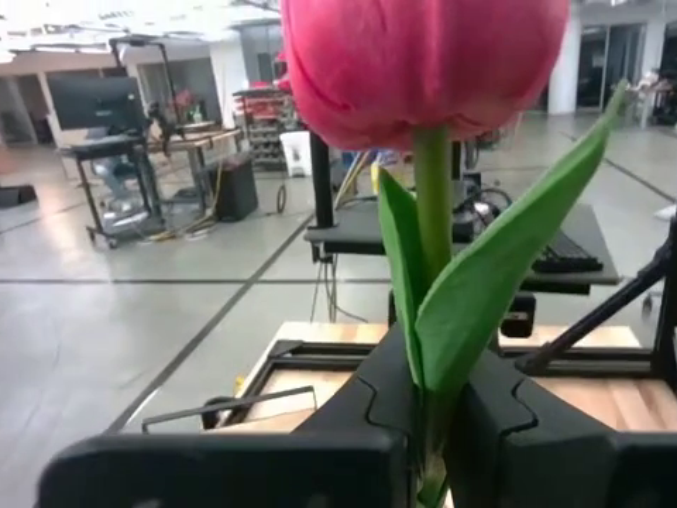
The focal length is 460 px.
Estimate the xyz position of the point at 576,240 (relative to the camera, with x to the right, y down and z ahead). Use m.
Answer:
(0.633, -0.036, 1.157)

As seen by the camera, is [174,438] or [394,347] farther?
[394,347]

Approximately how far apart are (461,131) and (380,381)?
45 mm

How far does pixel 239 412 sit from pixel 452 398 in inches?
34.13

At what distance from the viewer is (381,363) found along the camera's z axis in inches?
3.13

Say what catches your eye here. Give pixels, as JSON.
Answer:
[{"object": "bloom", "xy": [421, 57]}]

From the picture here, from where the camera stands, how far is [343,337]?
1083 mm

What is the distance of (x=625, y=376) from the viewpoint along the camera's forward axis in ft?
2.54

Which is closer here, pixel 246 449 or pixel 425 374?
pixel 246 449

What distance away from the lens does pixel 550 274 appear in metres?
1.06

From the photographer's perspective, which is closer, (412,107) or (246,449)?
(246,449)

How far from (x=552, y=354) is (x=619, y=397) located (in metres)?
0.13

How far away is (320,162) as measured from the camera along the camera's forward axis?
115.2 cm

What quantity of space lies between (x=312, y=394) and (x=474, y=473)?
0.87 m

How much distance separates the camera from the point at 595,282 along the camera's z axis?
101.3 cm

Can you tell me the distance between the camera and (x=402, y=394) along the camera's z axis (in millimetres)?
68

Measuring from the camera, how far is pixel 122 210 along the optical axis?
481.1 centimetres

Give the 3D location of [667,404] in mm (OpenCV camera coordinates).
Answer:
(549, 251, 703)
